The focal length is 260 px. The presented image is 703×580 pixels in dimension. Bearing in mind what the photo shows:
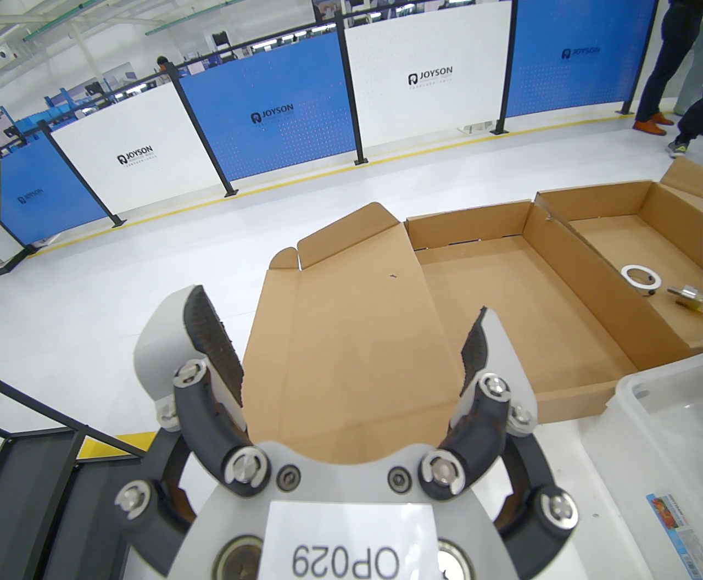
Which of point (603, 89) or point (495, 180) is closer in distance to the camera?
point (495, 180)

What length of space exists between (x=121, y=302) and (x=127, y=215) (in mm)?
1957

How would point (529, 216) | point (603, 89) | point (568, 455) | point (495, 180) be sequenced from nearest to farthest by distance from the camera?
point (568, 455) < point (529, 216) < point (495, 180) < point (603, 89)

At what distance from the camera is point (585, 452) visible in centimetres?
22.7

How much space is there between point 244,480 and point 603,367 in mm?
387

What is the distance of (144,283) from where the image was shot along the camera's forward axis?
2.004 metres

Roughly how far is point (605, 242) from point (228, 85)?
3154 mm

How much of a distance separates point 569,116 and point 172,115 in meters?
4.055

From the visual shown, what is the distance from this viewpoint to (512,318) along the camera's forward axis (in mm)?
346

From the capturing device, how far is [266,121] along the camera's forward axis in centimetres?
262.8

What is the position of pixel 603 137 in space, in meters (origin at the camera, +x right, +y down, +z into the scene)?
(2.260, -1.360, 2.047)

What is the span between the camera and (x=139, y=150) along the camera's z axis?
2.684m

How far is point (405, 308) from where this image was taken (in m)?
0.314

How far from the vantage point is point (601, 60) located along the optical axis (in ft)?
7.024

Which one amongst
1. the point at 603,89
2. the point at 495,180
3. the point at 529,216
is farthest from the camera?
the point at 603,89

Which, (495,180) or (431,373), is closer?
(431,373)

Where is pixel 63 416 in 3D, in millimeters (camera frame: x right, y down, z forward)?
(-806, 354, 694)

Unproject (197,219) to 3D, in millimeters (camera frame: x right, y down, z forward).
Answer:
(-1470, -769, 2639)

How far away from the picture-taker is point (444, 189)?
1985 mm

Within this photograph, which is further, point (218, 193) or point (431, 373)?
point (218, 193)

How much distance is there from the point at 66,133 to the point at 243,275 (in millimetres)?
2779

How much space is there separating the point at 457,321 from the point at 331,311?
17.5 cm

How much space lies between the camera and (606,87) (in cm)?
230.4
